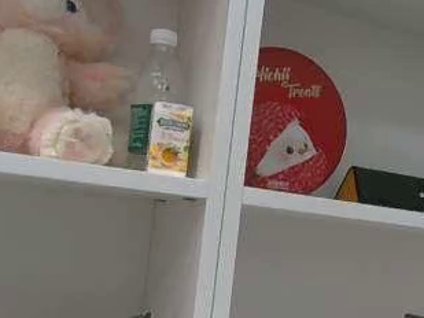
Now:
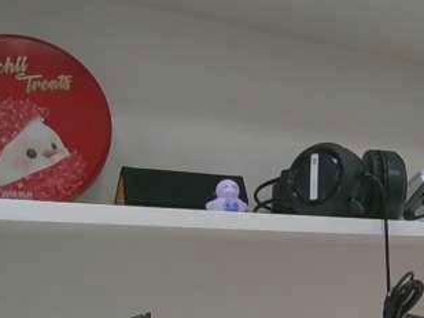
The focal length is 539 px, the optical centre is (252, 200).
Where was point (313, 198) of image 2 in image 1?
out of view
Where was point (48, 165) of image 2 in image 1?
[301, 160]
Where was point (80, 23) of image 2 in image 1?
[313, 35]
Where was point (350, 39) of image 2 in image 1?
out of view
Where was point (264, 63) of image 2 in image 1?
out of view
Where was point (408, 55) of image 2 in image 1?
out of view
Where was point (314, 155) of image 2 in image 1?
out of view
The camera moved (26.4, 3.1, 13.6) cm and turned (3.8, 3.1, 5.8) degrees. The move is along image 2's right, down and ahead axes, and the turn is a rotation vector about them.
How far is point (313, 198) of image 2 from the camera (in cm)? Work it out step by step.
In image 1: out of view, so can't triangulate
Depth by eye ~ 65.3 cm
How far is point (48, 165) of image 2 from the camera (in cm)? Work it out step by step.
In image 1: (301, 160)
Lens distortion: small
Without the rotation = (301, 160) rotated by (-3.8, -3.1, -5.8) degrees = (269, 193)
Disparity in x = 269 - 48 = 221 px
Pixels from centre = 269 - 252 = 17 px
Depth = (focal length * move right - pixels from centre * move ahead) / disparity = (539 * 26.4 - 17 * 13.6) / 221 = (14229.6 - 231.2) / 221 = 13998.4 / 221 = 63.3 cm
